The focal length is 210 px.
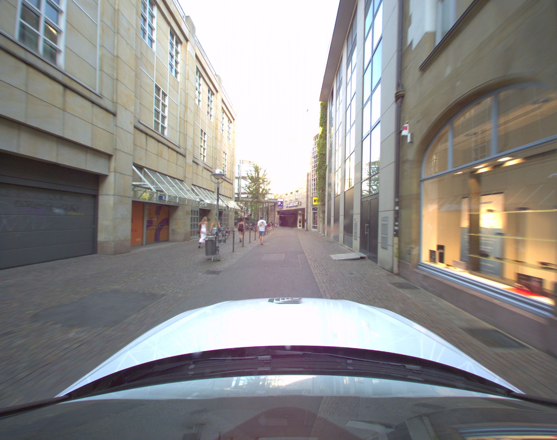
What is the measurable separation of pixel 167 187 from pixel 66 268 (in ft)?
17.4

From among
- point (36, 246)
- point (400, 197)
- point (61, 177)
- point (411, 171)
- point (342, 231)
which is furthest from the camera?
point (342, 231)

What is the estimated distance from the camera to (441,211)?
5.57m

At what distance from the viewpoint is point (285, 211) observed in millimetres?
43177

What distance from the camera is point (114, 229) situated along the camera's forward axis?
8.20 metres

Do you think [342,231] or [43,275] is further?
[342,231]

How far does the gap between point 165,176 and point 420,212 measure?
39.1 feet

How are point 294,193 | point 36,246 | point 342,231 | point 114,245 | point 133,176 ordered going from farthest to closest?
point 294,193 → point 342,231 → point 133,176 → point 114,245 → point 36,246

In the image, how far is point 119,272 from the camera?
19.1 ft

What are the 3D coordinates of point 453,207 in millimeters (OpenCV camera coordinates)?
(4553, -292, 5535)

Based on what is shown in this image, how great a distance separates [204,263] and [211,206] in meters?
8.41

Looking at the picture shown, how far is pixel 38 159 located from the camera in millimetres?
6134

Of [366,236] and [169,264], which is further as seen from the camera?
[366,236]

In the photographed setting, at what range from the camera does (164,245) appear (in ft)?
36.8

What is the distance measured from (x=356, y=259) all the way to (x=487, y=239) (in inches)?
157

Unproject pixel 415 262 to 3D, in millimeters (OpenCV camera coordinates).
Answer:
(3358, 1072, 5239)

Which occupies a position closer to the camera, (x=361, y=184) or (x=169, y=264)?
(x=169, y=264)

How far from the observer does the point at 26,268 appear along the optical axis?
5.77 meters

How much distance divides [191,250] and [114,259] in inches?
122

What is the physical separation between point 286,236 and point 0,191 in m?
15.6

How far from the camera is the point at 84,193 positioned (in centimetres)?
762

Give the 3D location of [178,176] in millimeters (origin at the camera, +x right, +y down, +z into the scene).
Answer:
(-6322, -2565, 12722)

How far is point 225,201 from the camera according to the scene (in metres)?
22.1
